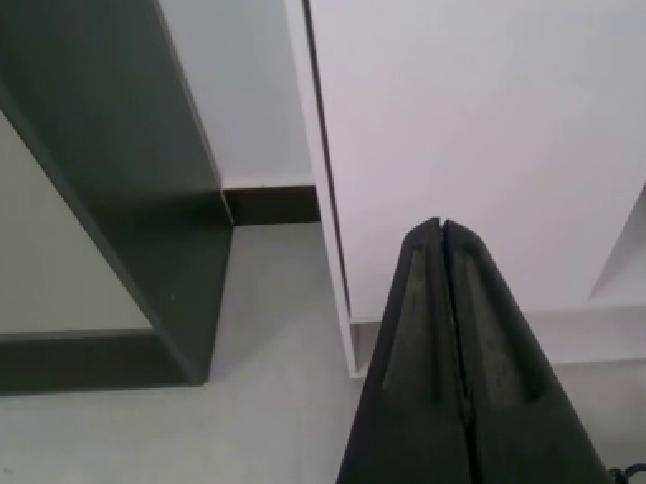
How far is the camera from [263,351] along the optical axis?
2.146ft

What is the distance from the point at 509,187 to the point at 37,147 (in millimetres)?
310

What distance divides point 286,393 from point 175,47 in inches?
15.51

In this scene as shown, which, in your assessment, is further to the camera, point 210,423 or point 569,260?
point 210,423

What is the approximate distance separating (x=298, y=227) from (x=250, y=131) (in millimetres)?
155

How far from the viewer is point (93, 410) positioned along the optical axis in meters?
0.635

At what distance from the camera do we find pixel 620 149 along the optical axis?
33.8 cm

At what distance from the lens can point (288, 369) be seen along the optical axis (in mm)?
636

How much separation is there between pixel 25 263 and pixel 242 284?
0.958 feet

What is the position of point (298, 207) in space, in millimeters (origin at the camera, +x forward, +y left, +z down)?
(759, 31, -47)

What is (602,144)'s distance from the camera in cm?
33.5

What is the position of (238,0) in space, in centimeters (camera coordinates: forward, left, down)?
(55.3, 8.0, -23.6)

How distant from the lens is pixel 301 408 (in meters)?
0.604

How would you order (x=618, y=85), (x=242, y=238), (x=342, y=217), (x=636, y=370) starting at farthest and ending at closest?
(x=242, y=238) → (x=636, y=370) → (x=342, y=217) → (x=618, y=85)

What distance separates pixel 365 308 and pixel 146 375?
29.4 centimetres

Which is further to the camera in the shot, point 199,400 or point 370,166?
point 199,400

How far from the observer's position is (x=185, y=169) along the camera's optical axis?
2.033 feet

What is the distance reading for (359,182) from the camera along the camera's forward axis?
37.4 cm

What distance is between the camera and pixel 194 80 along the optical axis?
62.8cm

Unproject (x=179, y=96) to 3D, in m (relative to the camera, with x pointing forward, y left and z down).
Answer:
(0.611, 0.151, -0.155)

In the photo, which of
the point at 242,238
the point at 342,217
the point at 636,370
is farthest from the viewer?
the point at 242,238

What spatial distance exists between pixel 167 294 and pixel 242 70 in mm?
256

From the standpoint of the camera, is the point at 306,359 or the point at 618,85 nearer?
the point at 618,85
